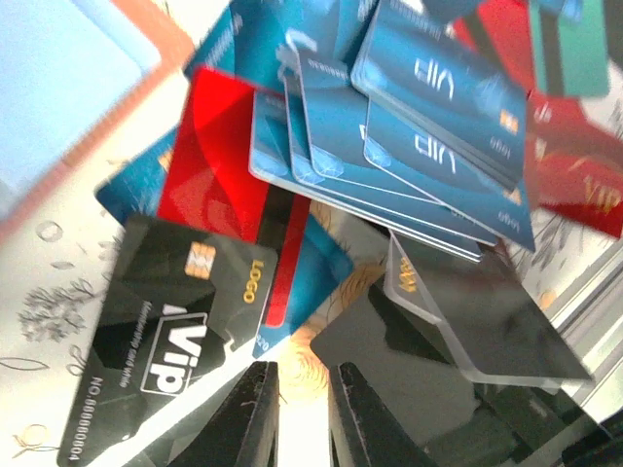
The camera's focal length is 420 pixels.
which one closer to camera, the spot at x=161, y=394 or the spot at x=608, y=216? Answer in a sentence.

Of the spot at x=161, y=394 and the spot at x=608, y=216, the one in front from the camera's view is the spot at x=161, y=394.

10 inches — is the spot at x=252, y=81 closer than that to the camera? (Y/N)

Y

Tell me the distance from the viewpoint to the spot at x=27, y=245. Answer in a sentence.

The image puts the spot at x=27, y=245 at a depth of 5.0 inches.

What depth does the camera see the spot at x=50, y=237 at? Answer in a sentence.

The spot at x=50, y=237 has a depth from the camera of 5.1 inches.

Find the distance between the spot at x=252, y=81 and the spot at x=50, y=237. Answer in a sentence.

The actual distance between the spot at x=252, y=81 and the spot at x=50, y=237 is close to 3.4 inches.

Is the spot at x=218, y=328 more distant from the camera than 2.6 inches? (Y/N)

Y

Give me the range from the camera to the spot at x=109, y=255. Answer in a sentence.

Seen from the camera, the spot at x=109, y=255 lies at a depth of 5.4 inches.

